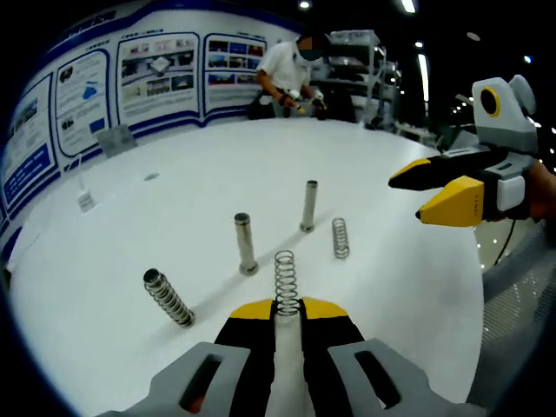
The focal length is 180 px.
Please report the distance between the lens and the spot at pixel column 318, row 155.
a. 46.4 centimetres b. 22.9 centimetres
a
Measure the straight-line distance from the spring-clad pin near column 167, row 298 to the spot at pixel column 187, row 118.
a. 111.9 centimetres b. 222.6 centimetres
b
Taking the spot at pixel column 162, row 324 as the closer one, how much farther is the spot at pixel column 324, row 197?
a. 17.3 centimetres b. 66.1 centimetres c. 33.8 centimetres
a
Is it the case that the spot at pixel column 187, row 118 is closer to the camera than the spring-clad pin near column 167, row 298?
a. Yes b. No
b
Does the spot at pixel column 157, row 129 lie farther from the camera than the spot at pixel column 201, row 195?
a. Yes b. No
a
